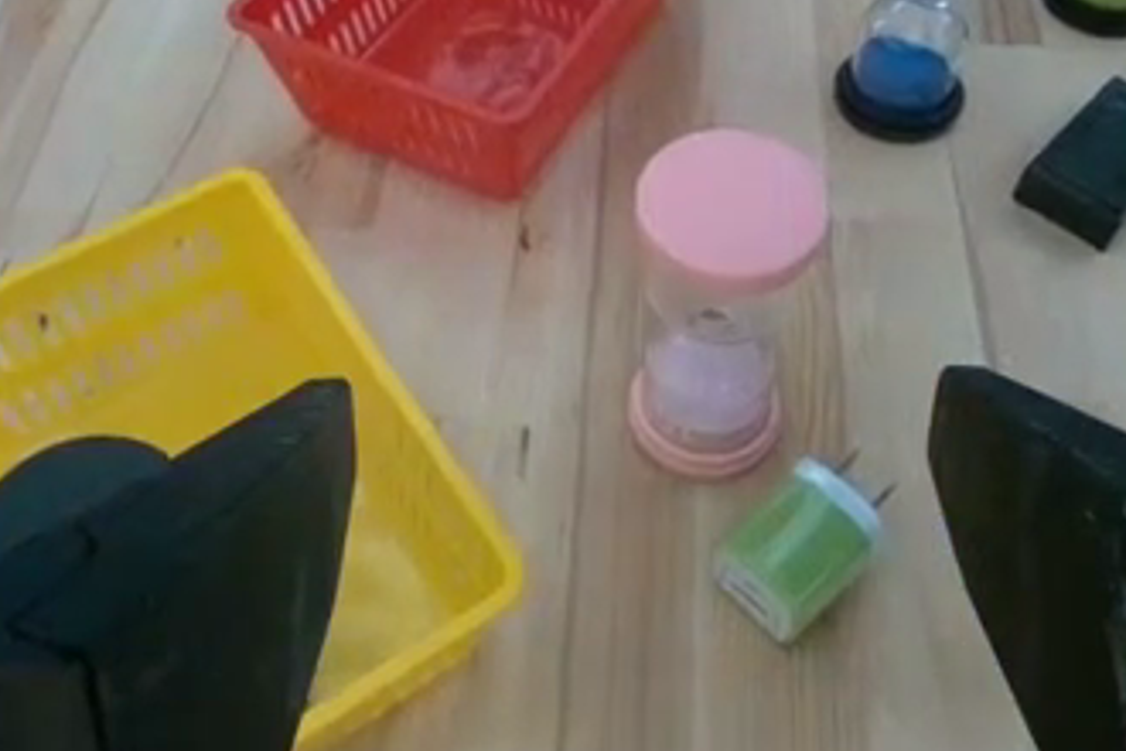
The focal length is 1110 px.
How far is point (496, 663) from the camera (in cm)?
28.5
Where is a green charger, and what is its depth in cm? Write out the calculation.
Location: (796, 547)
Edge pixels: (745, 608), (857, 490)
Size in pixels = sqrt((857 - 745)**2 + (608 - 490)**2) = 163 px
True size ~ 4.2 cm
Depth = focal length * true size / size in pixels = 1110 * 4.2 / 163 = 28.6 cm
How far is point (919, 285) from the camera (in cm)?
35.6
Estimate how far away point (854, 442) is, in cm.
32.1
